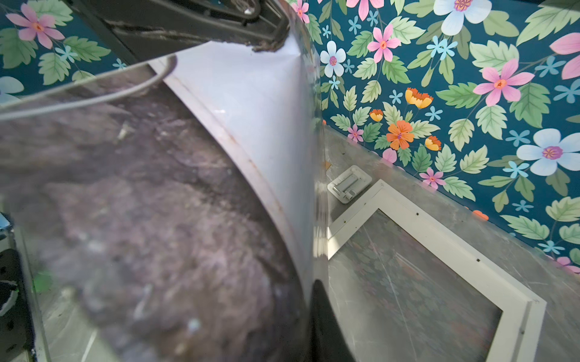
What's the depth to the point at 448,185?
roughly 52.0 cm
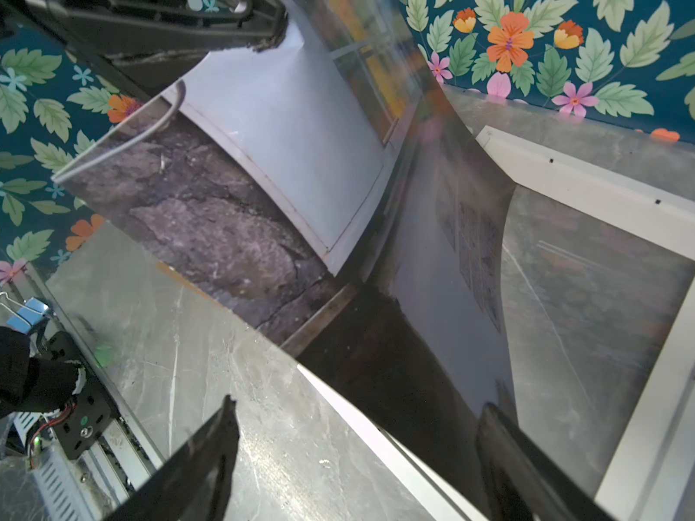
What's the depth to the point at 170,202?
roughly 8.8 cm
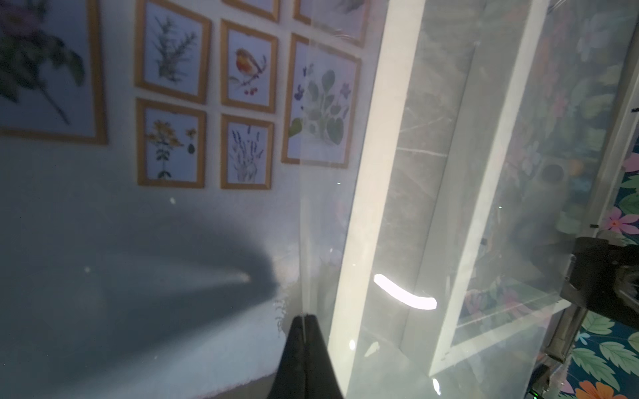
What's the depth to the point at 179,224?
roughly 8.2 cm
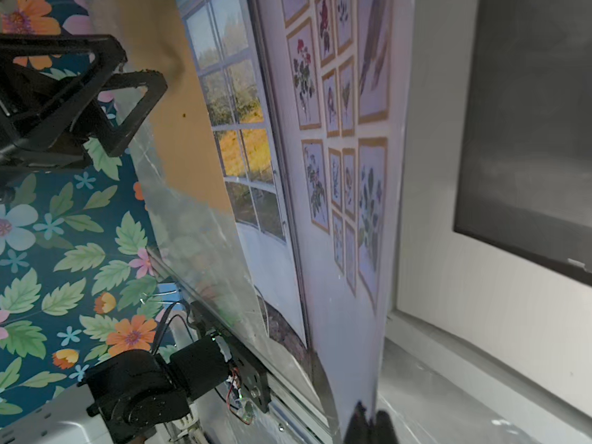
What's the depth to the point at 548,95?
roughly 11.0 cm
